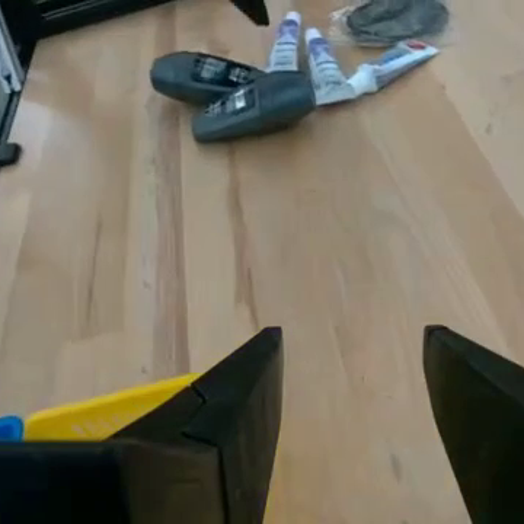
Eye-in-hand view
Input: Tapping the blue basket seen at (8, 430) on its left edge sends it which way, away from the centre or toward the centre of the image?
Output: toward the centre
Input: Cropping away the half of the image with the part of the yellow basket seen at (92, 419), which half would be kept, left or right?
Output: right
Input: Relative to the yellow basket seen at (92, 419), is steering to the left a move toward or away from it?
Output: toward
